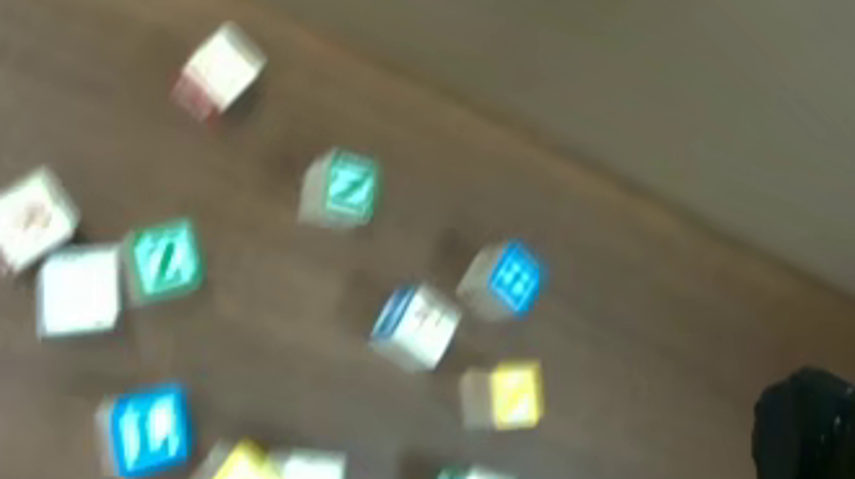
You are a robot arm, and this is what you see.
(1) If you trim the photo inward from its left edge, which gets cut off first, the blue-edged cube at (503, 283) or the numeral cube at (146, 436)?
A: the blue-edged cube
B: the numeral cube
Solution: B
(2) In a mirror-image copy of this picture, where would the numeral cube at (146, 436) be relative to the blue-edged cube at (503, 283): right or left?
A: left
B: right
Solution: B
